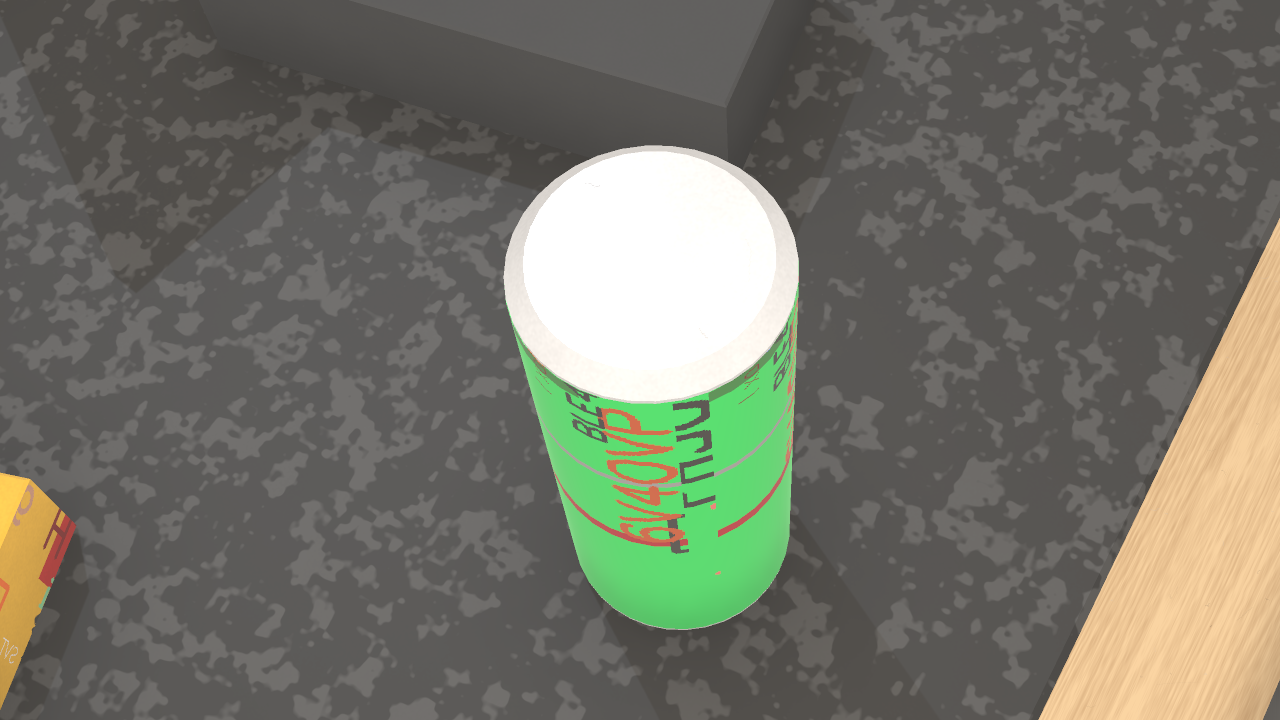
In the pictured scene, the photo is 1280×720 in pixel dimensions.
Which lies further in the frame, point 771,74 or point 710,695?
point 771,74

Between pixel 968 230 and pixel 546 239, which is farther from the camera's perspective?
pixel 968 230

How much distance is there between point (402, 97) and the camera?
477 mm

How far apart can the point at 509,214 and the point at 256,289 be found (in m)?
0.07

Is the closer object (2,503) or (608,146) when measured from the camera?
(2,503)

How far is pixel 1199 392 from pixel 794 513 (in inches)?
34.63

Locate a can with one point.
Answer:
(663, 375)

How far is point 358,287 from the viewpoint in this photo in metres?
0.45

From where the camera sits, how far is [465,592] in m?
0.41

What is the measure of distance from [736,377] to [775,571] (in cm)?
12.1

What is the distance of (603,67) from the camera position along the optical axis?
0.43 metres

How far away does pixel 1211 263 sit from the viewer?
439 mm

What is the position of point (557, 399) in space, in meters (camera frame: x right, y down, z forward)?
(-0.015, 0.007, 0.302)

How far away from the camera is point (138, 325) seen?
1.484ft

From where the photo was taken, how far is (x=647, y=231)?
298mm

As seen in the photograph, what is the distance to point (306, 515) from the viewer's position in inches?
16.68

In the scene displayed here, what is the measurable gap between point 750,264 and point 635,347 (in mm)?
26

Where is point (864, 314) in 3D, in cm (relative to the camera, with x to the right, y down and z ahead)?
(5.9, -1.2, 43.9)
